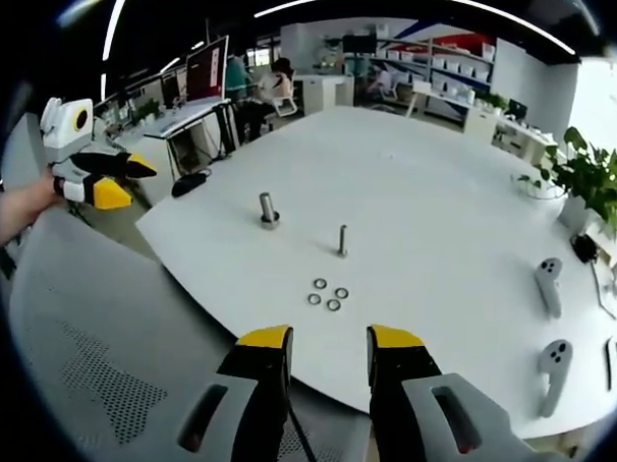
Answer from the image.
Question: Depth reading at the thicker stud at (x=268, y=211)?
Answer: 365 mm

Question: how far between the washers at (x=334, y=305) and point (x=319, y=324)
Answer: 33 mm

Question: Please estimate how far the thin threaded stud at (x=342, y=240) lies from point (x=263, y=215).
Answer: 158 mm

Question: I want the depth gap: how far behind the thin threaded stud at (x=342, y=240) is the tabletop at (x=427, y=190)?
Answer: 135 mm

